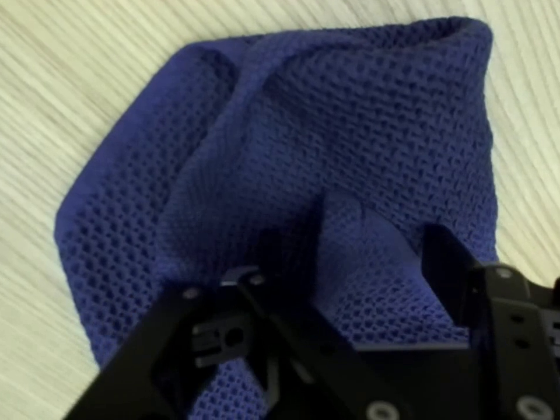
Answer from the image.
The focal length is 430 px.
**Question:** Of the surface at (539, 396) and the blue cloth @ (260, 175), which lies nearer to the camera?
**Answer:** surface at (539, 396)

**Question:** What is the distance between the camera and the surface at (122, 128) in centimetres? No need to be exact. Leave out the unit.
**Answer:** 16

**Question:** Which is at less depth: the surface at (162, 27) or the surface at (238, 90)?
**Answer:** surface at (238, 90)

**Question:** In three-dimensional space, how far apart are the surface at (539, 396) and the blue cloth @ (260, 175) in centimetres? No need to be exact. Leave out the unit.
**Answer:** 12

